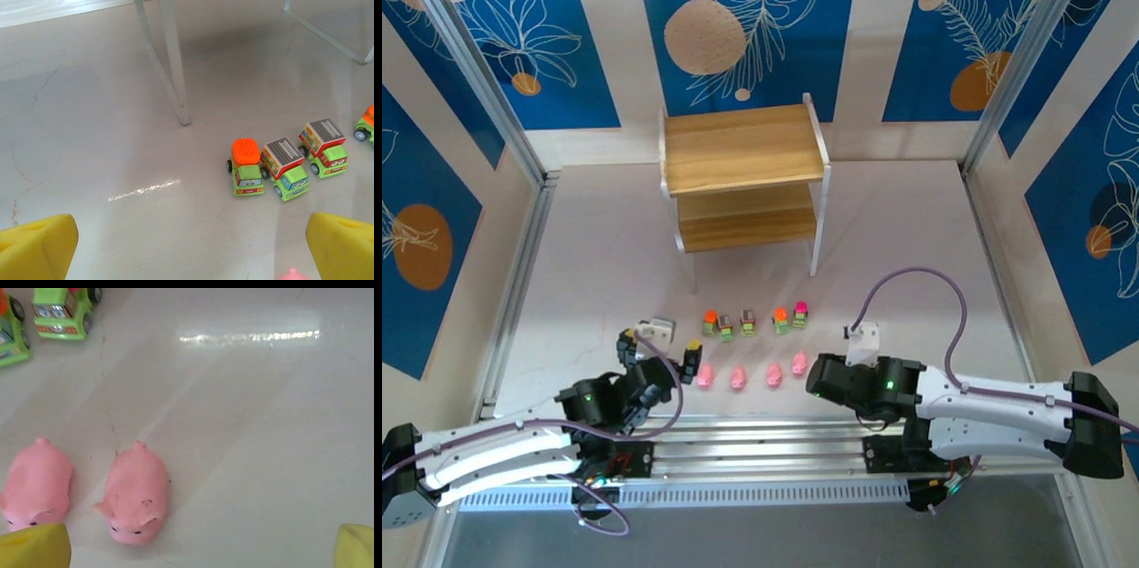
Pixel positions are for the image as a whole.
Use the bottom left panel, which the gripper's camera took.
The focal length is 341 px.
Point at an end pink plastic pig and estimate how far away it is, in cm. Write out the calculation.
Location: (134, 495)
Endpoints: (117, 540), (155, 455)
Apparent size = √((155 − 117)² + (540 − 455)²) = 93 px
Physical size ≈ 4.4 cm
Distance from the camera = focal length × physical size / apparent size = 341 × 4.4 / 93 = 16.1 cm
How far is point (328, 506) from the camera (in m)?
0.176
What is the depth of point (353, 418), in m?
0.188
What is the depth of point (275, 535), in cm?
17.4
